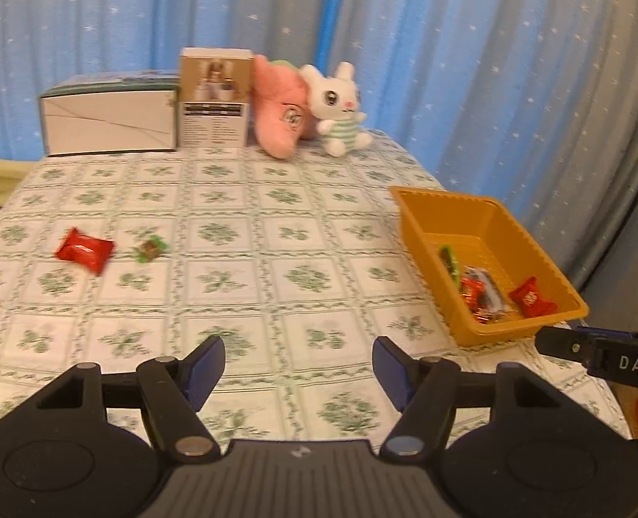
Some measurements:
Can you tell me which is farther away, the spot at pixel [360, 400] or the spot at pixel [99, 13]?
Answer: the spot at pixel [99, 13]
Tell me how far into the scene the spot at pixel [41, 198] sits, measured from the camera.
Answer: 0.440 metres
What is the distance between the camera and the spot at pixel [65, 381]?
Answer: 0.073 metres
